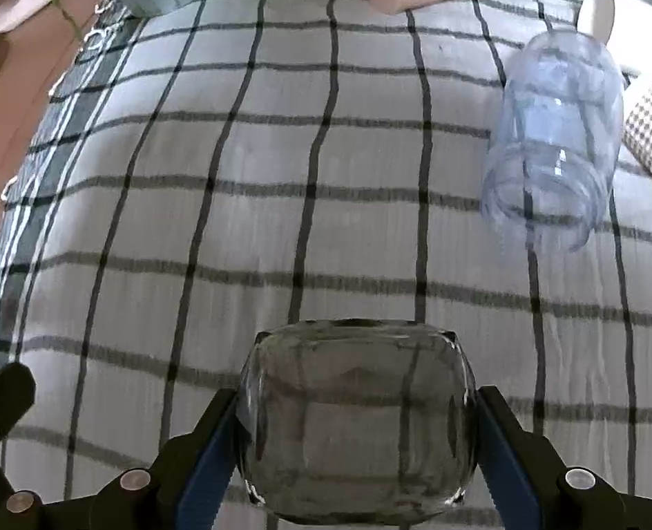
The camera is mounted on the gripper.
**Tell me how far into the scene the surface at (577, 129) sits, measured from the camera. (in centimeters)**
16.0

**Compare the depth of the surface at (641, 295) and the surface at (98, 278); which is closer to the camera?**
surface at (641, 295)

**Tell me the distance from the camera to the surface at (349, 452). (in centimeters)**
9.3

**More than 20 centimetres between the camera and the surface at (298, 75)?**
Yes.

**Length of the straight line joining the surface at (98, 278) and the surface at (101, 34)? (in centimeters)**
28.0

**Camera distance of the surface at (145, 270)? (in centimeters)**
22.4

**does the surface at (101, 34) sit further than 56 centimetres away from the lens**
No.

